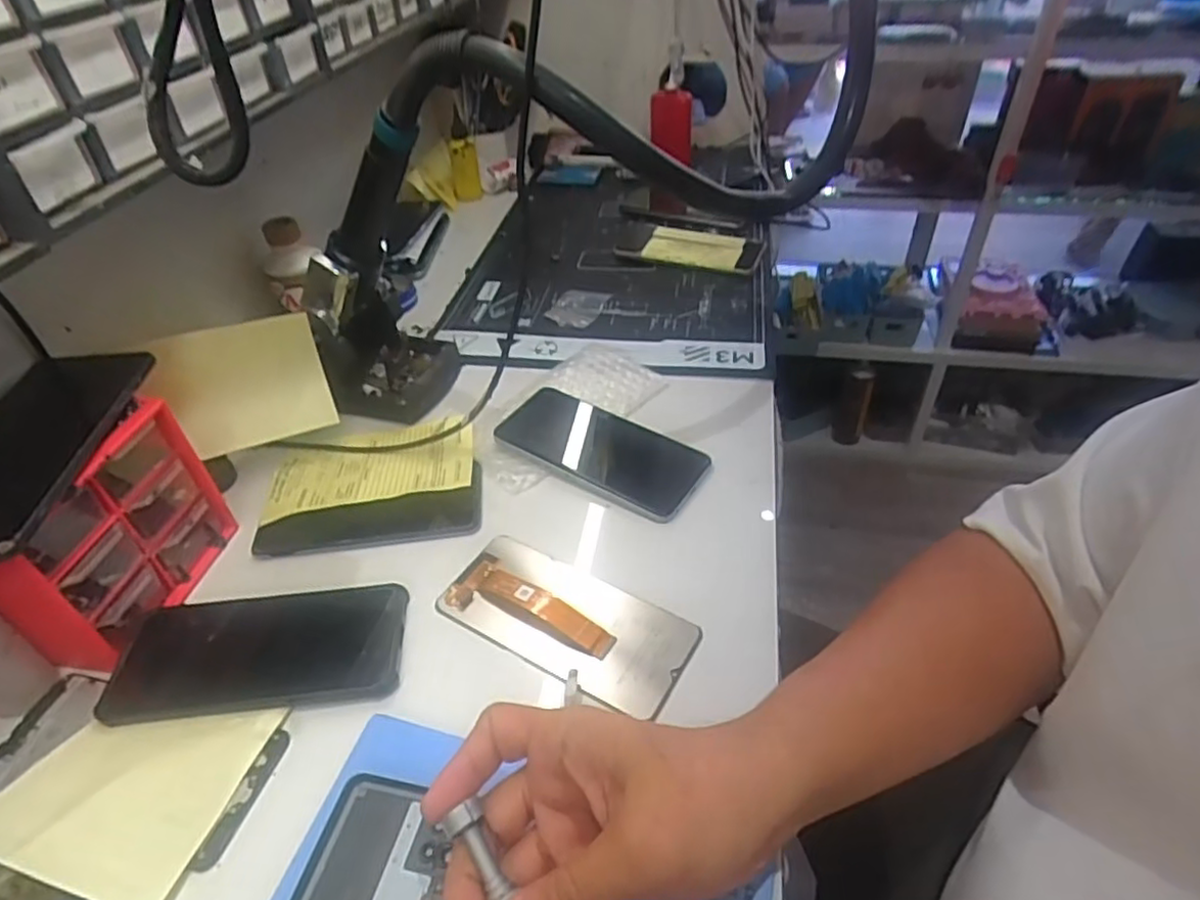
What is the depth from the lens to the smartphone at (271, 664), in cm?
41.8
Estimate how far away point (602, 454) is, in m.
0.531
